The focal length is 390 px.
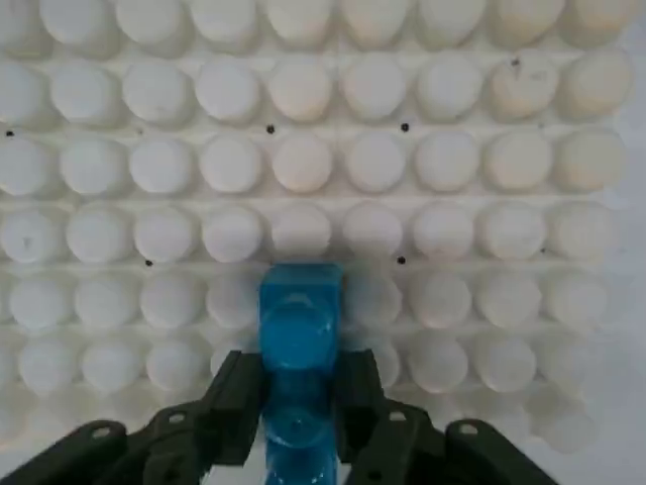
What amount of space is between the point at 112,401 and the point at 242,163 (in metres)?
0.134

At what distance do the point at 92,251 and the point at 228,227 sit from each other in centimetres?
6.4

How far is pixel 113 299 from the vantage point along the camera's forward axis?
0.181 meters

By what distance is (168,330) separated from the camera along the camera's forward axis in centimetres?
18.7

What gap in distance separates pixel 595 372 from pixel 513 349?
0.042 meters

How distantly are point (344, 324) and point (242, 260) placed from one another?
0.056m

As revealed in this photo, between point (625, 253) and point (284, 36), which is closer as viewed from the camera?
point (284, 36)

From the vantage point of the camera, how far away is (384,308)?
0.178 metres

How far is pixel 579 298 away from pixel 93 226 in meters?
0.225

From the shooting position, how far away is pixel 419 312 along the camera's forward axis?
0.179 meters

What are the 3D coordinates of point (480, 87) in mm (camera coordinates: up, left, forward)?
(66, -64, 162)

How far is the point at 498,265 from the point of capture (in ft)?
0.593

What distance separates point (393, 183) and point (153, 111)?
108mm

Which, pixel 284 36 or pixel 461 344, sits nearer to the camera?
pixel 284 36

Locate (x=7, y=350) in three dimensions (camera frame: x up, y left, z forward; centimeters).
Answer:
(-5.1, 15.6, 18.9)

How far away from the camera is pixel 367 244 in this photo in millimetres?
175

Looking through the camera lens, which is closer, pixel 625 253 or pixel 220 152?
pixel 220 152

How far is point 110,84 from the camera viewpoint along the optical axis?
16.7cm

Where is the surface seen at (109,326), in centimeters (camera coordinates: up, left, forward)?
(-3.8, 10.2, 18.3)

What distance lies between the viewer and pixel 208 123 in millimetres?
176

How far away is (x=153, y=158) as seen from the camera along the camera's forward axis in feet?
0.560
